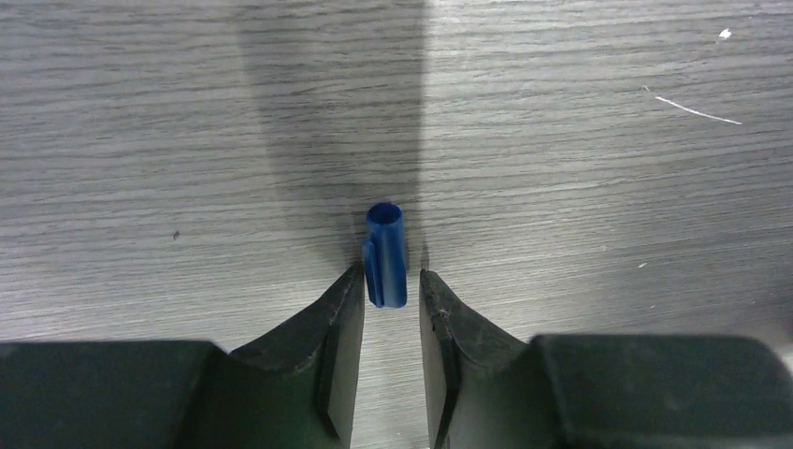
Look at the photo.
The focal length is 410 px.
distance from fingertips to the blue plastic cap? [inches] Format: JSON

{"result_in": 1.0}

